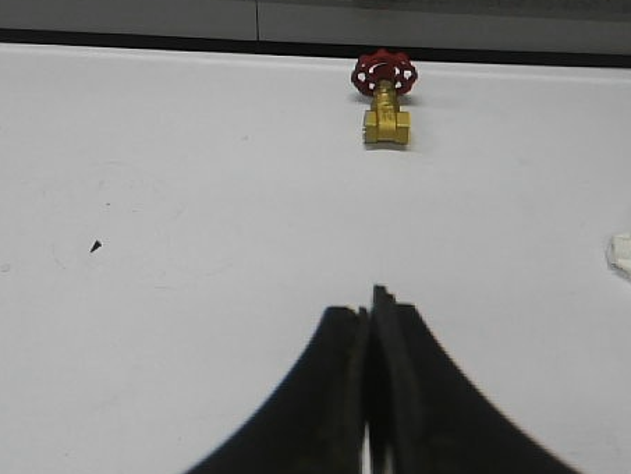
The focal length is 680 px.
From this vantage point, how far off is the surface at [376, 462]? Tell me briefly.
=> It's about 11.3 cm away.
the camera and the surface at [204, 297] more than 30 cm apart? True or false?
=> true
What's the depth to the surface at [269, 347]? Tell me briefly.
=> About 38.9 cm.
